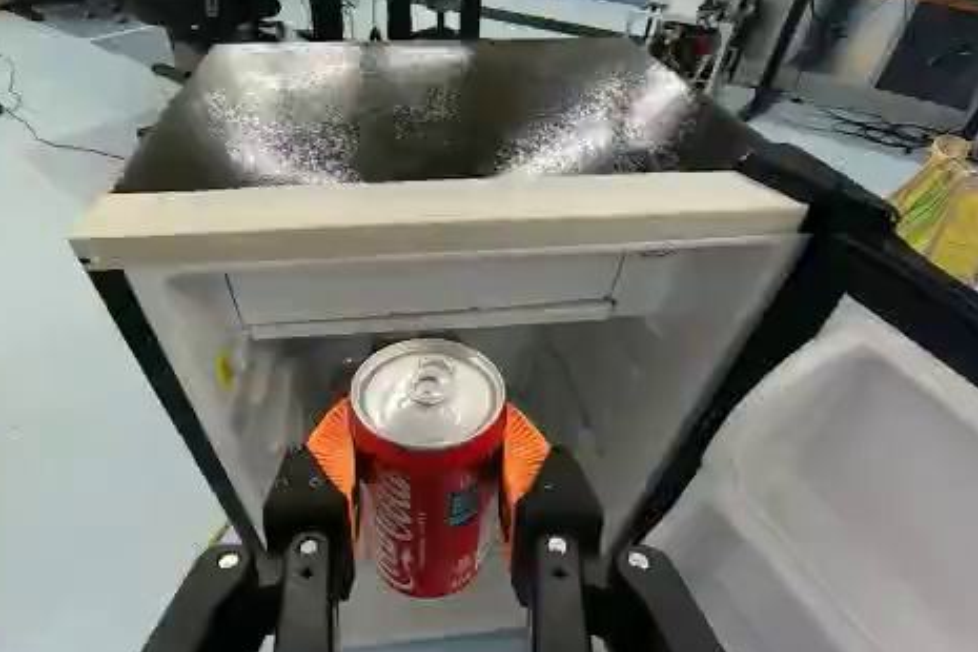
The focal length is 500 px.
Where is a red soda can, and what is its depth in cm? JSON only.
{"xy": [428, 482], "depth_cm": 14.6}
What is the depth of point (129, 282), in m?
0.292
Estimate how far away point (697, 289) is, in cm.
41.8
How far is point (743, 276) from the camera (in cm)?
36.2
